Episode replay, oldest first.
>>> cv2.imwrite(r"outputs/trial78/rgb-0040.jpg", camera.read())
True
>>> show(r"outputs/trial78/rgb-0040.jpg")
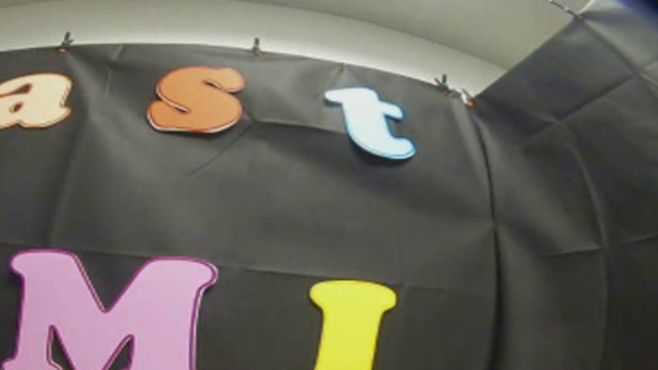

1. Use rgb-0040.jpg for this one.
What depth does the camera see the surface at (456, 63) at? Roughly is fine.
Roughly 2.24 metres.
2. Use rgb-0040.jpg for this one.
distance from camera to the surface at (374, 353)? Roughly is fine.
0.67 metres or so.
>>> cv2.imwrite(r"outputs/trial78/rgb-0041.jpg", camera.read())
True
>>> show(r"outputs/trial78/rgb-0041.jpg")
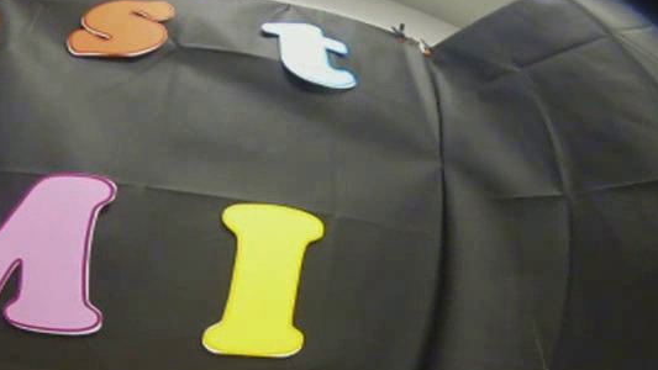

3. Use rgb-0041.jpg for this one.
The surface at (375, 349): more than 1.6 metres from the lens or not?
nope
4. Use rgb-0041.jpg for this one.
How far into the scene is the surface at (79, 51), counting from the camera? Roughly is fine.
Roughly 0.61 metres from the viewpoint.
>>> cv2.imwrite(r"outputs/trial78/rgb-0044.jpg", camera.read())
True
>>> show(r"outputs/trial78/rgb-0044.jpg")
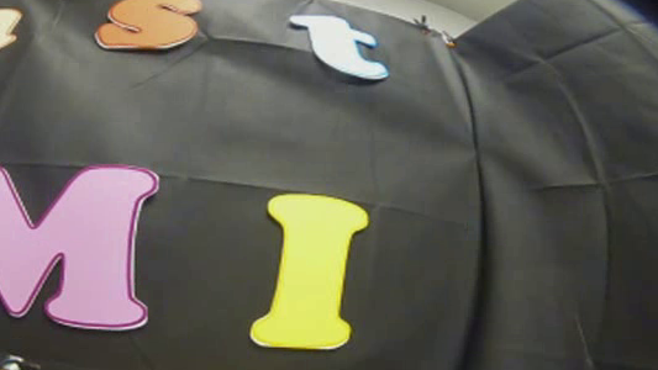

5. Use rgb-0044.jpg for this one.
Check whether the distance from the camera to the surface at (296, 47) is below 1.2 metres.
yep
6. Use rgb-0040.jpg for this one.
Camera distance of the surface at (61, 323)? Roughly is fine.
The depth is 0.49 metres.
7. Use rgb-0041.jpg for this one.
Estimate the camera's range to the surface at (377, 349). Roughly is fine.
Roughly 0.66 metres from the viewpoint.
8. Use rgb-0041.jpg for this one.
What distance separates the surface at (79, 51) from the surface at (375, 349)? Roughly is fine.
~0.84 metres
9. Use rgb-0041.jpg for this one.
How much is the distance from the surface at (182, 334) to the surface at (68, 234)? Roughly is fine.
Estimated: 0.25 metres.
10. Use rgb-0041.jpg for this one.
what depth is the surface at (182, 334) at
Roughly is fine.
Looks like 0.51 metres.
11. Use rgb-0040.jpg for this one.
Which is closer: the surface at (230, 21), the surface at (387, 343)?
The surface at (387, 343), I think.
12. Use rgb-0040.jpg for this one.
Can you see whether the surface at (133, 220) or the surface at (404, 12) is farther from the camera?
The surface at (404, 12) lies farther out.
